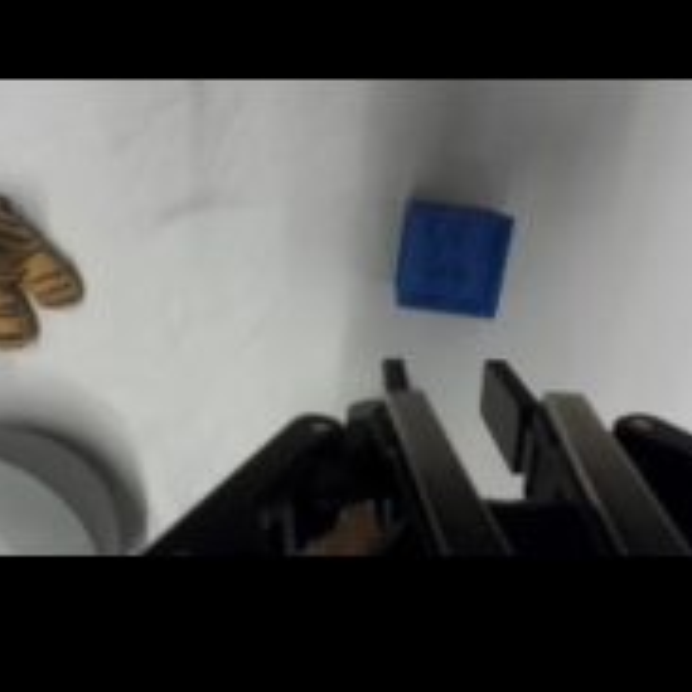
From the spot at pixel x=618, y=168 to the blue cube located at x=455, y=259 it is 121 mm.
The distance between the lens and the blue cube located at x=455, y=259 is 242 mm.
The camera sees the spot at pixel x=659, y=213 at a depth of 269 mm.
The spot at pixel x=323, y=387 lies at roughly 319 mm from the camera.
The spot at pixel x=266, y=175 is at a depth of 280 mm.
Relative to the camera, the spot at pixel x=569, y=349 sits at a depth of 298 mm.
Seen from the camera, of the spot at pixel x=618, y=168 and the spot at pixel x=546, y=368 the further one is the spot at pixel x=546, y=368.
